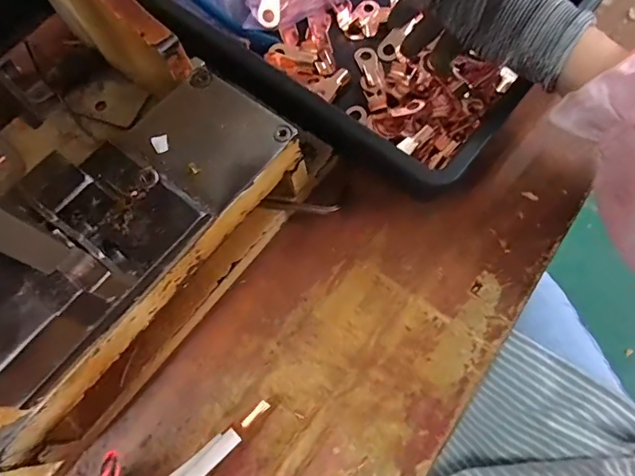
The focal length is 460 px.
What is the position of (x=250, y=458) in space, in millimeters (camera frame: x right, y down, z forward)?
(-43, 142, 299)

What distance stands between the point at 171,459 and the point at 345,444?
11.3 cm

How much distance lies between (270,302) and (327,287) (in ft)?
0.142

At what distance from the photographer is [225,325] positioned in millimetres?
334

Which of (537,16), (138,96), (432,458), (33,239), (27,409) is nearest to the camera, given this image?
(33,239)

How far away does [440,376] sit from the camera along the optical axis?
308mm

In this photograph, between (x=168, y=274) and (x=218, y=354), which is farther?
(x=218, y=354)

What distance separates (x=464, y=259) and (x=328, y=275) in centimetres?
10.0

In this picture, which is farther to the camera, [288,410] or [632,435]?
[632,435]

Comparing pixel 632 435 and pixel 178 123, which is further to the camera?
pixel 632 435

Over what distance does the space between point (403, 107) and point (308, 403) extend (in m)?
0.237

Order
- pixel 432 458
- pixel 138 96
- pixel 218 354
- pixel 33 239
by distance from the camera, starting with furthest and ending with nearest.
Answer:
pixel 138 96 > pixel 218 354 > pixel 432 458 > pixel 33 239

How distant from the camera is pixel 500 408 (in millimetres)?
475

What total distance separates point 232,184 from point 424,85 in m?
0.192

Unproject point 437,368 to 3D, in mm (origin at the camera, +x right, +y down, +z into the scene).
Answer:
(81, 88, 310)

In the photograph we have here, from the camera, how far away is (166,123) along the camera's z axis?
29.5cm

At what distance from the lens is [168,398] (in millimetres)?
322

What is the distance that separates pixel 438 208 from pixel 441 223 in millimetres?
11

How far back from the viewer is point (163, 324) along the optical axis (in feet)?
1.055

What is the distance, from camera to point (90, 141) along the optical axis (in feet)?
1.206

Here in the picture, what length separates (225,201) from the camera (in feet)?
0.896

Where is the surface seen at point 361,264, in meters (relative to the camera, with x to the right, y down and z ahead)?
(0.033, 0.020, 0.342)

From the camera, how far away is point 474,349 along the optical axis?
0.312 meters
